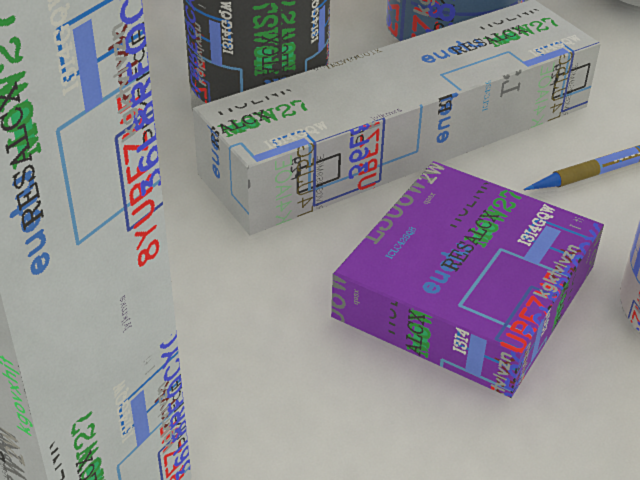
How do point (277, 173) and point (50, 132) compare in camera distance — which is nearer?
point (50, 132)

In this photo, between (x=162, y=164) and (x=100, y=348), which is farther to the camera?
(x=162, y=164)

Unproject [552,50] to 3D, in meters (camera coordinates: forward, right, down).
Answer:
(0.504, 0.110, -0.090)

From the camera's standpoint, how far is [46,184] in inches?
9.46

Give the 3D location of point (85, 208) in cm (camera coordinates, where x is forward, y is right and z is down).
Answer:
(25.6, -5.6, -0.8)

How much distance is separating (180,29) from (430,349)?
0.270m

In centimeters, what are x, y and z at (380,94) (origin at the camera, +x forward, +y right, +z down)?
(47.4, 2.7, -6.5)

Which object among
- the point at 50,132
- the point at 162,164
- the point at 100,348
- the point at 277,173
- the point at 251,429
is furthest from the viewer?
the point at 162,164

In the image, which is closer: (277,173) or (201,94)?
(277,173)

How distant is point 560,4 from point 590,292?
23.9cm

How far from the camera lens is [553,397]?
1.293 ft

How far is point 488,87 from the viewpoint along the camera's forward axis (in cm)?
48.5

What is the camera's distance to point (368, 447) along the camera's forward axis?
1.232 feet

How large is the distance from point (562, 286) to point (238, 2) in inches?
7.25

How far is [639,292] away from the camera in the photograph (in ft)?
1.334

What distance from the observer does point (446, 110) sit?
1.571 ft

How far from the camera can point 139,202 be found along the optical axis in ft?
0.898

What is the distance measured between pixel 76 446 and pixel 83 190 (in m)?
0.081

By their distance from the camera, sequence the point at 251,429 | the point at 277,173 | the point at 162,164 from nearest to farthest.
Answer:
the point at 251,429
the point at 277,173
the point at 162,164

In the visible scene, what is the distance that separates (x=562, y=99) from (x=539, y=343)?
164 mm

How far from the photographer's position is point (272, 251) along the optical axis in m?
0.452

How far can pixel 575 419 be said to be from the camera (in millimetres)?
387

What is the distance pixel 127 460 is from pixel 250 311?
114mm
